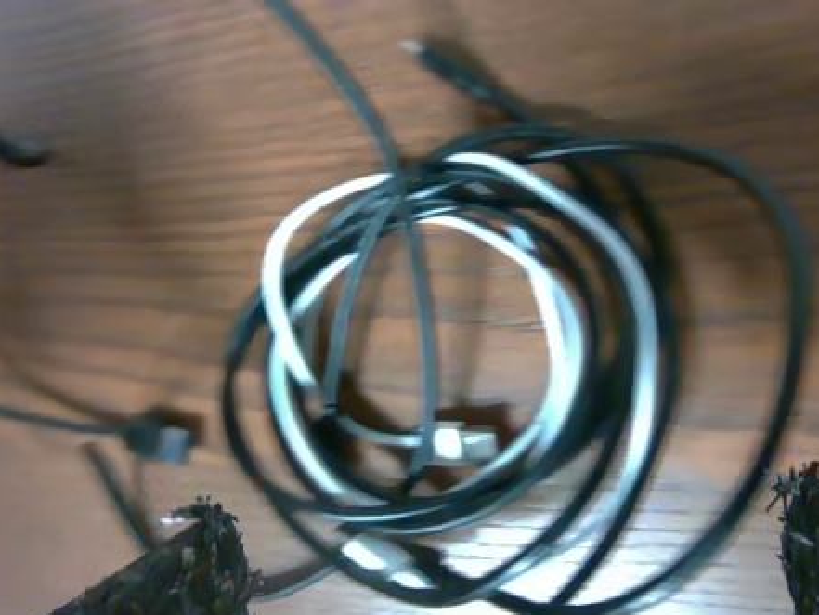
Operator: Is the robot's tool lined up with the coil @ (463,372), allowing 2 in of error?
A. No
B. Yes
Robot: B
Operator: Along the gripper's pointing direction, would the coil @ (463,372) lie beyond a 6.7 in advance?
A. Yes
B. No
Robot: B
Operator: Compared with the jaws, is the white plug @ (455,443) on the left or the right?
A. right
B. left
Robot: B
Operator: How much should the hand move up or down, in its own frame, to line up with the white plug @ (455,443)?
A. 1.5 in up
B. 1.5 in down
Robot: B
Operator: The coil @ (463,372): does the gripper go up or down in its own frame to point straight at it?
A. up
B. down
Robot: B
